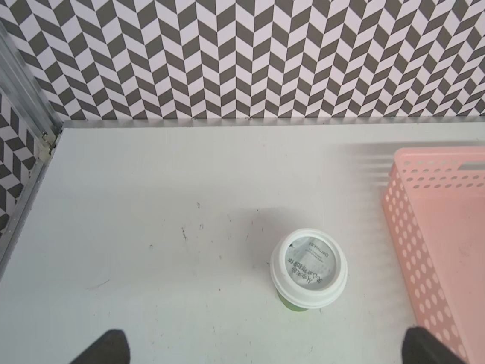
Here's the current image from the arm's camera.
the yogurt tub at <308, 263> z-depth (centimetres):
27.9
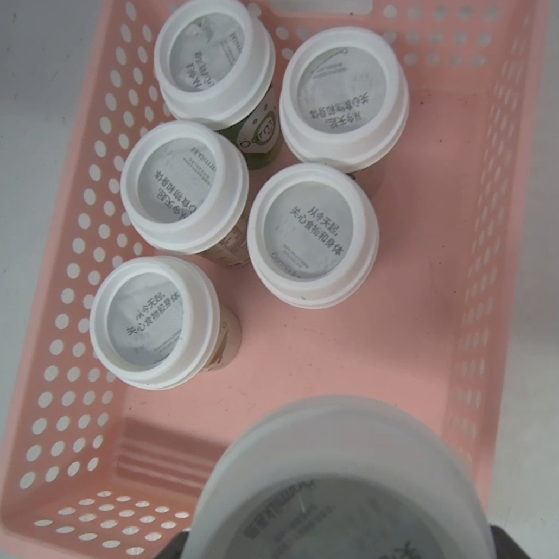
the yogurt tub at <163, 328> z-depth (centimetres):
19.9
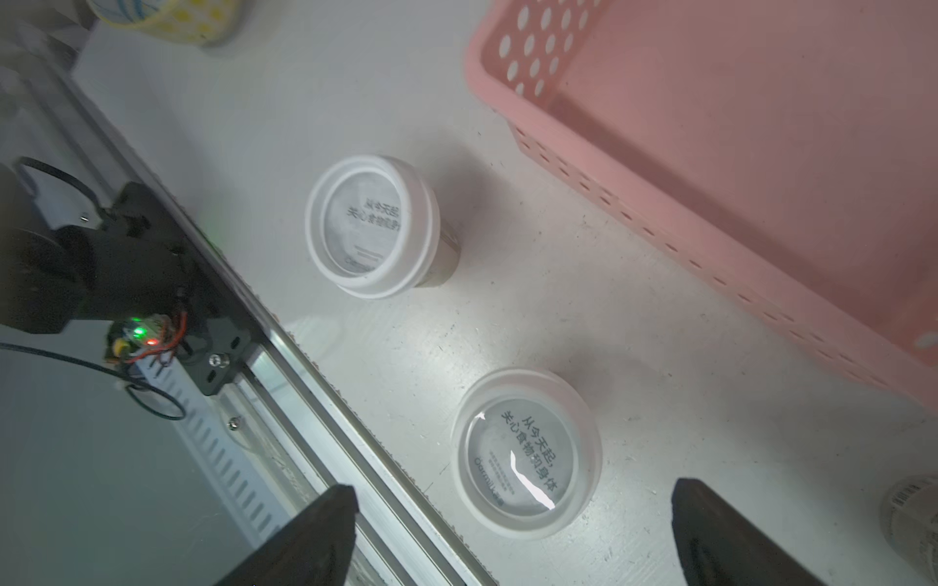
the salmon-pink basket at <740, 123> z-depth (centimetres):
19.5
